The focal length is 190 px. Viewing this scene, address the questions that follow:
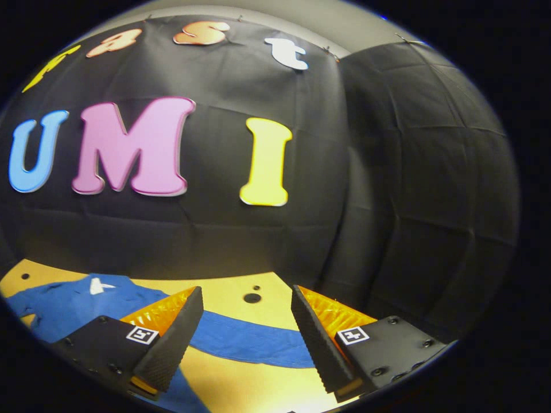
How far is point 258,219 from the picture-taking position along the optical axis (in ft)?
1.93

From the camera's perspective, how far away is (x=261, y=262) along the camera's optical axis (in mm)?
639

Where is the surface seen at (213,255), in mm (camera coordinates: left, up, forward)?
(196, -180, 545)

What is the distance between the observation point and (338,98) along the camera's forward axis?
70.9 centimetres

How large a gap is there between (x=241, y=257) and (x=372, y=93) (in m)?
1.02

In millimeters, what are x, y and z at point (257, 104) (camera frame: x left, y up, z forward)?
(44, 382, 521)

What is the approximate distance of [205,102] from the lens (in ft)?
1.43

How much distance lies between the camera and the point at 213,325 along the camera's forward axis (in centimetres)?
31.0

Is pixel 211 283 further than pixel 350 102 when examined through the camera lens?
No

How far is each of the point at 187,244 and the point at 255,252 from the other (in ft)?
0.77

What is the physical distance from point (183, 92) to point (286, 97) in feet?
1.19

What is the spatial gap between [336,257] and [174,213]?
27.14 inches

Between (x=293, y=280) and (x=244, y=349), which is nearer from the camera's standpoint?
(x=244, y=349)

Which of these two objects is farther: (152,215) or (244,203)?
(244,203)

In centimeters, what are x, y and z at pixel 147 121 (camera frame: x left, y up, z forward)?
(33.7, 27.1, 36.1)

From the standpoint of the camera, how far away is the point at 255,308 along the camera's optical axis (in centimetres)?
41.9

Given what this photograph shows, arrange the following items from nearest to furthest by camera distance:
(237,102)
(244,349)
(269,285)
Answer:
(244,349) → (237,102) → (269,285)

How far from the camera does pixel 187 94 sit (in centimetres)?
40.2

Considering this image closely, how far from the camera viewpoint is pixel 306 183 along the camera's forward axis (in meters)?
0.66

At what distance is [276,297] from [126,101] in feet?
2.63

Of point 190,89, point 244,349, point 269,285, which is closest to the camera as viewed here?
point 244,349

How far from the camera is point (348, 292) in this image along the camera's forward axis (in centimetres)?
70.5

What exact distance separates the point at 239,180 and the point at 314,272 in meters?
0.58
